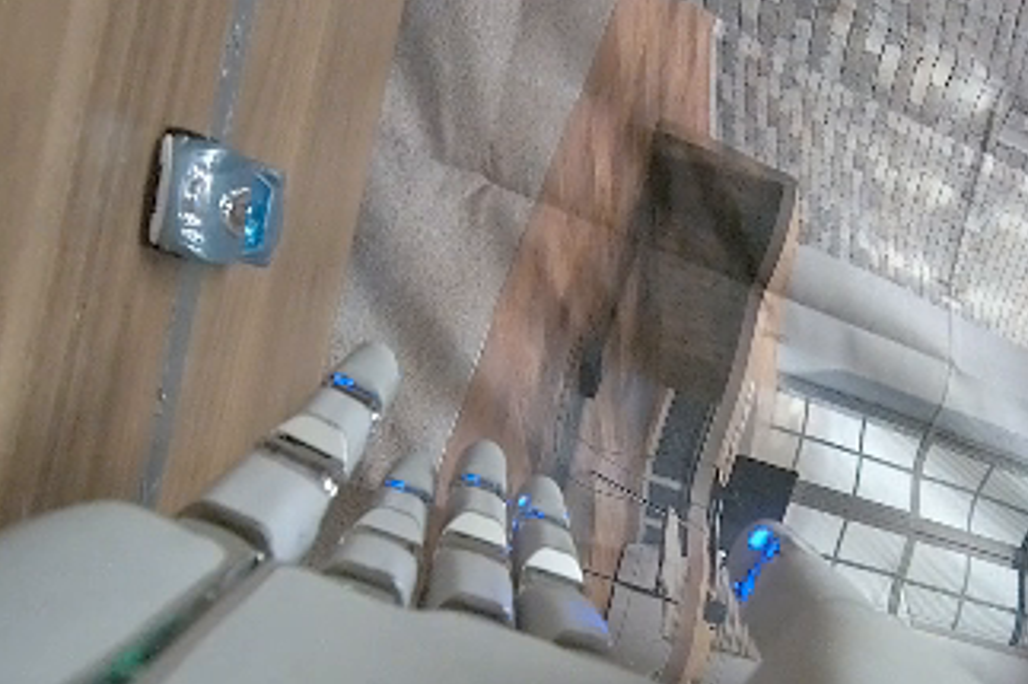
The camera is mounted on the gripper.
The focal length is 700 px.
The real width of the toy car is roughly 3.0 cm.
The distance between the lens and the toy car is 20.0 cm.
